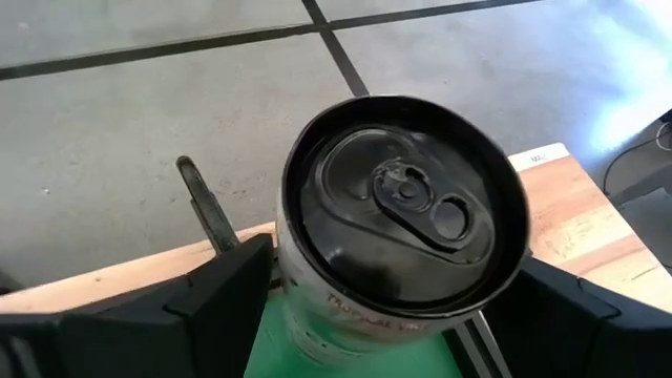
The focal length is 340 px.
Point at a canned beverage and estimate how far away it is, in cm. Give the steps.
Location: (402, 222)
Edges: (354, 99), (430, 334)
Size in the image = √((430 − 354)² + (334 − 99)²) = 247 px
True size ≈ 6.1 cm
Depth = focal length × true size / size in the image = 340 × 6.1 / 247 = 8.4 cm
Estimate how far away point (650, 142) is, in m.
1.36
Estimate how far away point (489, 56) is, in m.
1.49
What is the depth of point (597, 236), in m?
0.25
